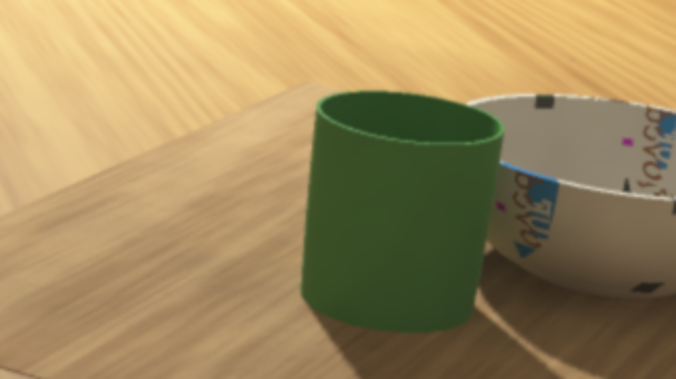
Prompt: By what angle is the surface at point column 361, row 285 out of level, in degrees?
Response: 88

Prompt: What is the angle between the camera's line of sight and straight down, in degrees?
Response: 73

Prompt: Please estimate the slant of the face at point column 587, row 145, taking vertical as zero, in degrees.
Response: 18

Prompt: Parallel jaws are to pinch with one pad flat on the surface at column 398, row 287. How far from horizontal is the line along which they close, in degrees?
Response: 2

